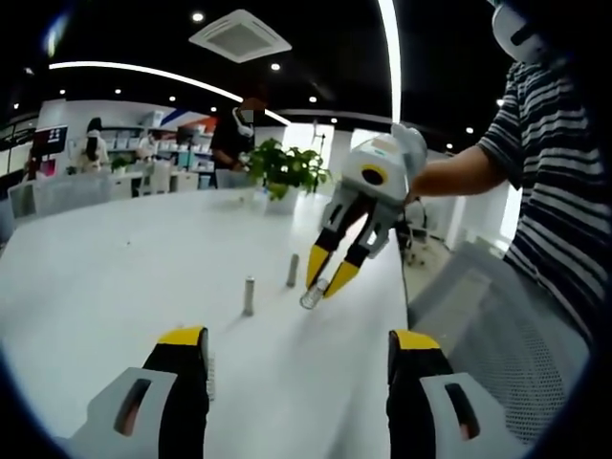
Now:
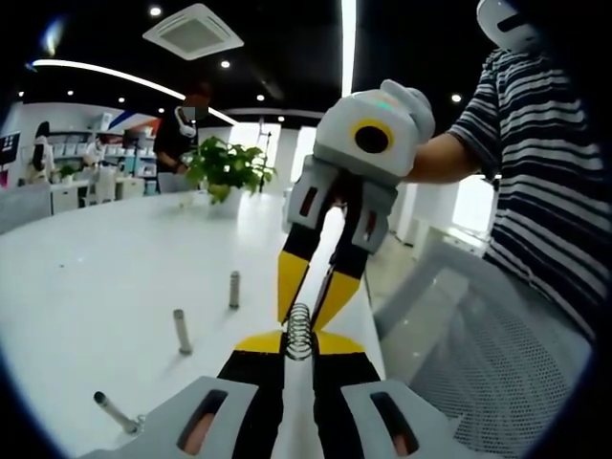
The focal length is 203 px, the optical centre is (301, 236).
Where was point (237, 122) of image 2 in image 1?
[291, 123]
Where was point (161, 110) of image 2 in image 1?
[213, 109]
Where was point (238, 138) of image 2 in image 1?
[294, 139]
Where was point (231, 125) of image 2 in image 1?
[285, 125]
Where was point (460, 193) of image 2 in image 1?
[508, 203]
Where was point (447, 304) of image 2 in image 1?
[470, 298]
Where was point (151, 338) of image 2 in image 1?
[217, 302]
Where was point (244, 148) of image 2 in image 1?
[301, 151]
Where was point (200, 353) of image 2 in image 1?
[259, 316]
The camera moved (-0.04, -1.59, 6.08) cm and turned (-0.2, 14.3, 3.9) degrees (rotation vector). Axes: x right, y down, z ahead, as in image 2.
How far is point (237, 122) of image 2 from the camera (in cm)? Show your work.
Same point in image 1: (291, 123)
Lens distortion: too large to triangulate
Depth by eye ~ 458.1 cm
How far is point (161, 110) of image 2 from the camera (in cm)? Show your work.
Same point in image 1: (213, 109)
Lens distortion: too large to triangulate
Depth by eye ~ 330.3 cm
